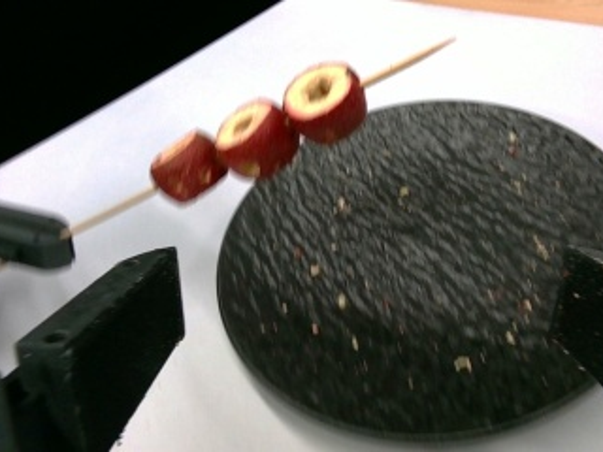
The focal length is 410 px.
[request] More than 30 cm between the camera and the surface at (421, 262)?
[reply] No
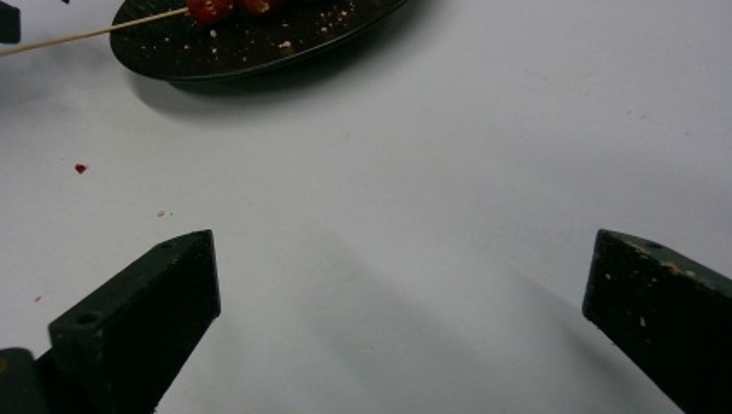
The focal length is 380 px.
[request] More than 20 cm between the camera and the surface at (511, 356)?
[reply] No
